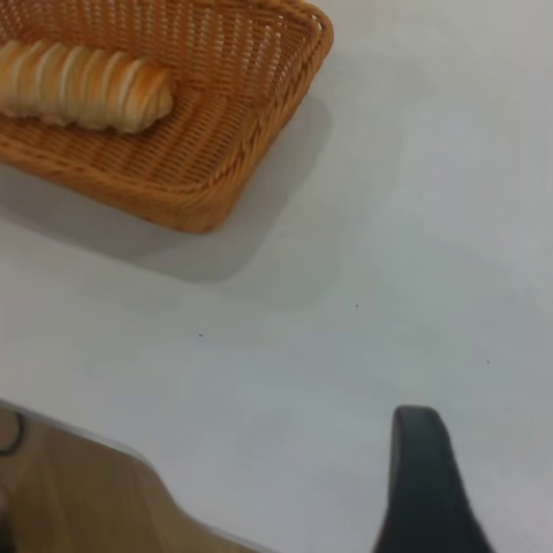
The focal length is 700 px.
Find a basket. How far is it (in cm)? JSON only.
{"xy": [243, 58], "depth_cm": 54.7}
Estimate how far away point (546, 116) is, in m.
0.577
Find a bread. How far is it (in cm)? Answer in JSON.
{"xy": [59, 83], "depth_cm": 51.3}
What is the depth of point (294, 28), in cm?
50.9
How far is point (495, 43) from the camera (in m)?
0.622
